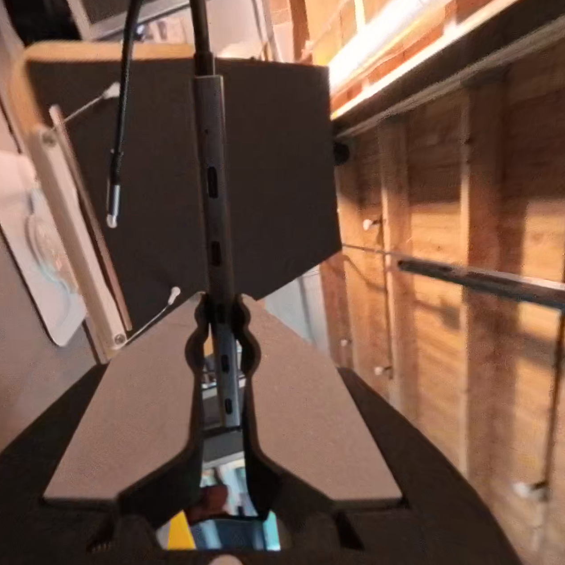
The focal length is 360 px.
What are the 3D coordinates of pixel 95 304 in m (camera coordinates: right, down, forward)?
(-0.191, 0.024, 0.335)

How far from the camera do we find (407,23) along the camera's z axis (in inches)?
113.03

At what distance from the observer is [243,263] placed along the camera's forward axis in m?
0.49

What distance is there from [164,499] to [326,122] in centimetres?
63.7

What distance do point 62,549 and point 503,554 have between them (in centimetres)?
6.9

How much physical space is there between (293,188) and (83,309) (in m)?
0.36

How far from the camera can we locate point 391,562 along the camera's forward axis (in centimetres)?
5.1

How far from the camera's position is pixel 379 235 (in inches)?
212.55

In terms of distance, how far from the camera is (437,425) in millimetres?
4854

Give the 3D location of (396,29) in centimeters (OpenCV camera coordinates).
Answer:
(72.8, -171.5, 296.1)

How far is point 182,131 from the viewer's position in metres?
0.41

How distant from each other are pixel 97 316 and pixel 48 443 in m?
0.31

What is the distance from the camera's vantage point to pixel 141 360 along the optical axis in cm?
8.9

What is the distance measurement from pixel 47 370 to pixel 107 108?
0.27 meters

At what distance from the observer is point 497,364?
12.191ft

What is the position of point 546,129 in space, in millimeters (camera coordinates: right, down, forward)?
(1721, -980, 2960)

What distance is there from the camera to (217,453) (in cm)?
94.5
